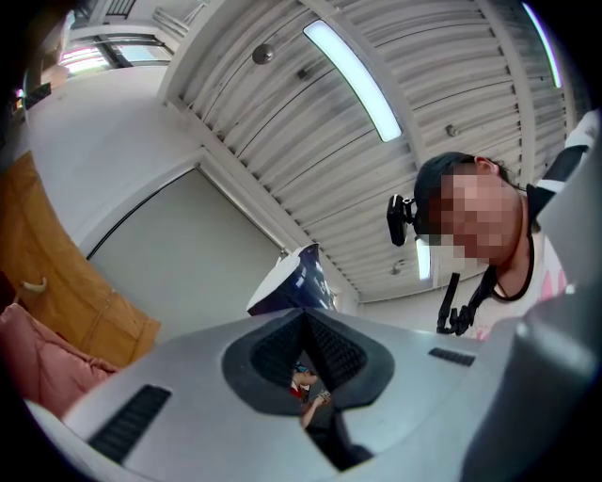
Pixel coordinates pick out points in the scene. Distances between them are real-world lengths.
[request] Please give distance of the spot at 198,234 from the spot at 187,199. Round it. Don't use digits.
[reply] forty-five centimetres
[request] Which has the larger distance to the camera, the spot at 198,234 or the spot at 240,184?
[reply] the spot at 240,184
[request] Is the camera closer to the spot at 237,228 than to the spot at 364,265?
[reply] yes
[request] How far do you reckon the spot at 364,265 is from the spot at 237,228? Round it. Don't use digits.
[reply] two hundred forty-three centimetres
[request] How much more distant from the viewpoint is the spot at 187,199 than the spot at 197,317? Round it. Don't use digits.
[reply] thirty centimetres
